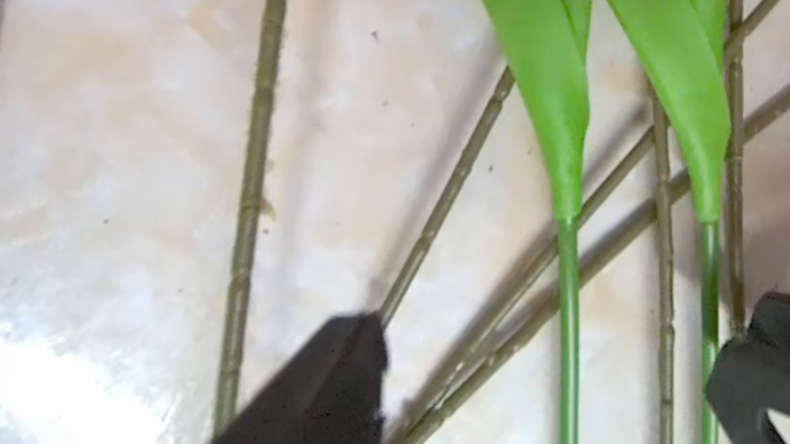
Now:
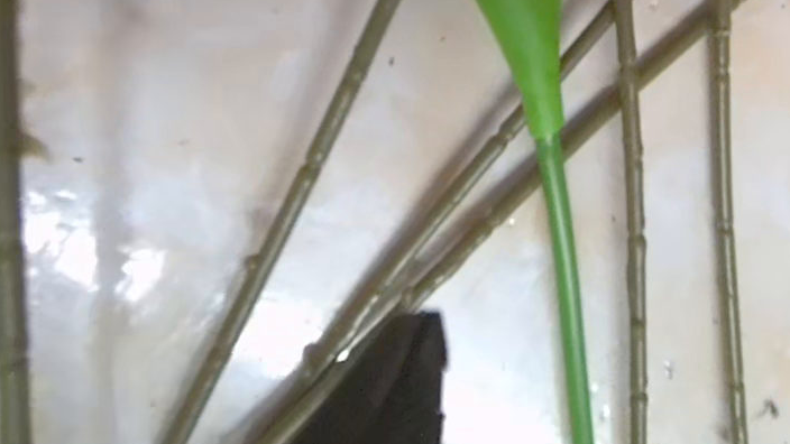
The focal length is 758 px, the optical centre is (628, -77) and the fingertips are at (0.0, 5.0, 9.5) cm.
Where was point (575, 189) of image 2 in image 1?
[614, 285]
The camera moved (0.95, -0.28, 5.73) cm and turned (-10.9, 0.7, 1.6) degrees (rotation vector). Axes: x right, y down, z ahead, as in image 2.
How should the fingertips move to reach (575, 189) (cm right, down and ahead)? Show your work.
Same point in image 1: (614, 285)
Lens distortion: small, but non-square pixels can throw off triangulation
Estimated depth ≈ 16.9 cm
Right of the camera ≈ -1.2 cm
Down from the camera ≈ 5.6 cm
Offset = (right, down, depth) − fingertips = (-1.2, 5.6, 16.9) − (0.0, 5.0, 9.5) = (-1.2, 0.6, 7.4) cm
Between the fingers? no
